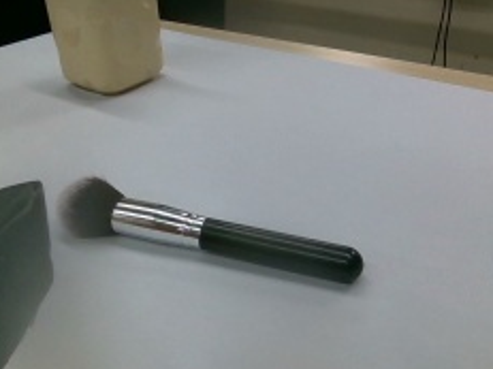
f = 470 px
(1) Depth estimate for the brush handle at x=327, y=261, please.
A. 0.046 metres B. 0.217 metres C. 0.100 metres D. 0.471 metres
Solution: B.
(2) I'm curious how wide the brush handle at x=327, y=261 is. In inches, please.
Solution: 0.7 inches.
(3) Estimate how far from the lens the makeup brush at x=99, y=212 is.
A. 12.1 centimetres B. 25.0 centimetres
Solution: B.
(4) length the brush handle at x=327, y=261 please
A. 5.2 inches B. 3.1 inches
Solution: B.
